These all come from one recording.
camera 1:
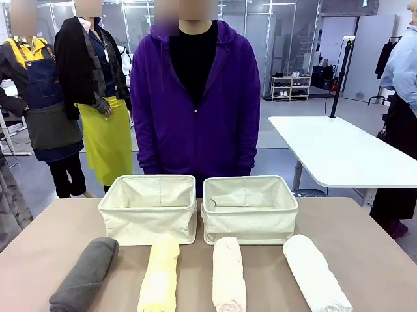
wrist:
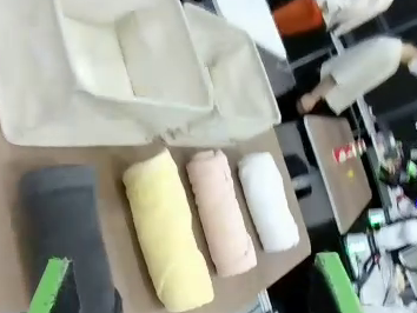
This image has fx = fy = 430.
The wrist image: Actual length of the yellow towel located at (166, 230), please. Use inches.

8.3

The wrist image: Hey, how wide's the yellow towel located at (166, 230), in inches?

3.0

